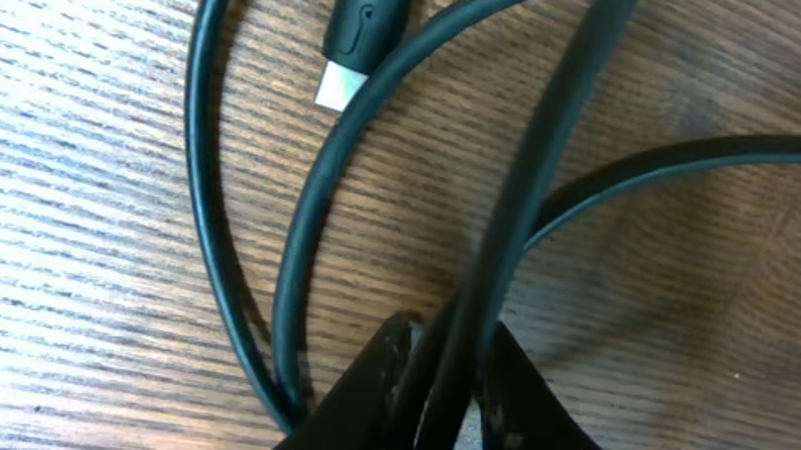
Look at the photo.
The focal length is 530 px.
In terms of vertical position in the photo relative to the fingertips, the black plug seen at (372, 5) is further up.
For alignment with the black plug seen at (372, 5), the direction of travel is left.
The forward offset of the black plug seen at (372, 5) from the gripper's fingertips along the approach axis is 8 millimetres.
